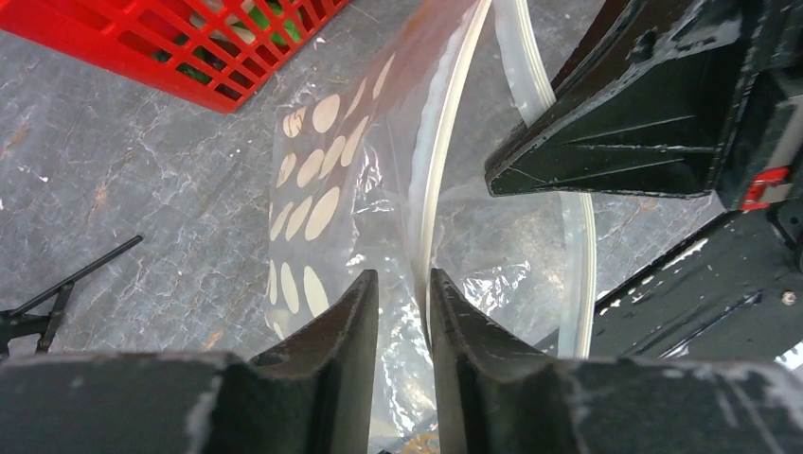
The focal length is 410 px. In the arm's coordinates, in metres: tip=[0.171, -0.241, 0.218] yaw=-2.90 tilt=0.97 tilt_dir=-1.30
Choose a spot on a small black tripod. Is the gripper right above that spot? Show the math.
Small black tripod: at (21, 323)
Going straight down, the gripper lands at: (415, 270)
Offset right in the image ≈ -0.324 m
Offset up in the image ≈ -0.043 m
Image right, in the arm's axes = (cos(yaw), sin(yaw)) = (cos(-2.90), sin(-2.90)) = (-0.971, -0.239)
Image up, in the arm's axes = (-sin(yaw), cos(yaw)) = (0.239, -0.971)
Move = offset right · image right + offset up · image up = -0.324 · (-0.971, -0.239) + (-0.043) · (0.239, -0.971) = (0.304, 0.119) m
Target = tip + move = (0.171, -0.241) + (0.304, 0.119) = (0.475, -0.122) m
Length of the move = √(0.304² + 0.119²) = 0.326 m
Lined up (within 0.02 m)? 0.326 ≥ 0.02, so no
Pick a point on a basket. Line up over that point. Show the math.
Basket: at (202, 49)
Going straight down, the gripper lands at: (415, 270)
Offset right in the image ≈ -0.140 m
Offset up in the image ≈ 0.150 m
Image right, in the arm's axes = (cos(yaw), sin(yaw)) = (cos(-2.90), sin(-2.90)) = (-0.971, -0.239)
Image up, in the arm's axes = (-sin(yaw), cos(yaw)) = (0.239, -0.971)
Move = offset right · image right + offset up · image up = -0.140 · (-0.971, -0.239) + 0.150 · (0.239, -0.971) = (0.172, -0.112) m
Target = tip + move = (0.171, -0.241) + (0.172, -0.112) = (0.343, -0.353) m
Length of the move = √(0.172² + (-0.112)²) = 0.205 m
Lined up already (within 0.02 m)? 0.205 ≥ 0.02, so no
